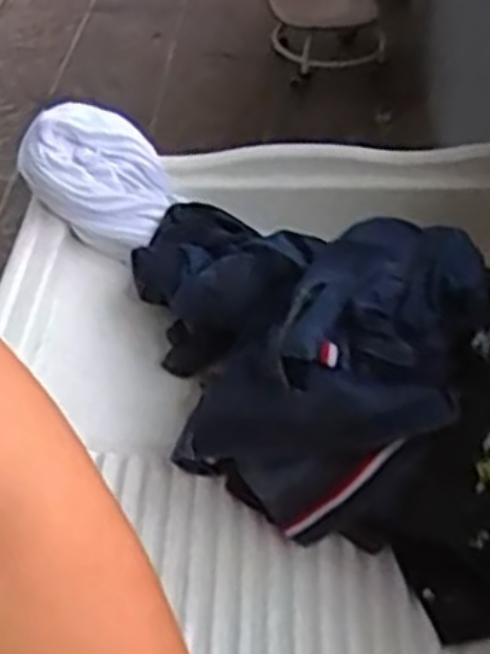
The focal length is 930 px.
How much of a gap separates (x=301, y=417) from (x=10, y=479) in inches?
12.31

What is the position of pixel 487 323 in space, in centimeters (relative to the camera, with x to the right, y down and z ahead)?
(15.7, -0.2, 59.6)

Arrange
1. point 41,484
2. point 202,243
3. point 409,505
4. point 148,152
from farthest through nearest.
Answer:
point 148,152 → point 202,243 → point 409,505 → point 41,484

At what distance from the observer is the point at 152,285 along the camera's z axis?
0.76 metres

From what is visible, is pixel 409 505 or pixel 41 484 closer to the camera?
pixel 41 484

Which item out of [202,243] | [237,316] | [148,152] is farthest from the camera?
[148,152]

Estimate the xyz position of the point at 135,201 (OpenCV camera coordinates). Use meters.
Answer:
(-0.095, -0.110, 0.820)

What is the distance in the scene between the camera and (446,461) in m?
0.57

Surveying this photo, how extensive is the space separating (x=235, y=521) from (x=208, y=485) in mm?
33

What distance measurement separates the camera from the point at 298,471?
58.9 centimetres

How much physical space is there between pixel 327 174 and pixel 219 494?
35.1cm

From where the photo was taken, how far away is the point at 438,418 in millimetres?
583

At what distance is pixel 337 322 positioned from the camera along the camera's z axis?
57.9cm

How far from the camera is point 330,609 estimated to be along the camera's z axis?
0.61 m

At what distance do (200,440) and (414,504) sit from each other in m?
0.14

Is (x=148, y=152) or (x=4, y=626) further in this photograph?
(x=148, y=152)

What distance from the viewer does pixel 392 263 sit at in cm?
62.3

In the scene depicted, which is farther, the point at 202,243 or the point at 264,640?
the point at 202,243

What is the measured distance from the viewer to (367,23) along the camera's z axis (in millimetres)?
2453

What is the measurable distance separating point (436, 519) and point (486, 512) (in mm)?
31

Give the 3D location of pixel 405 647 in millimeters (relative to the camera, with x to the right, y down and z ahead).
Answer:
(103, 205, 591)

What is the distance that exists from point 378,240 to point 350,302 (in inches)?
3.15

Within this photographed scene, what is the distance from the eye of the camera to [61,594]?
0.29 m
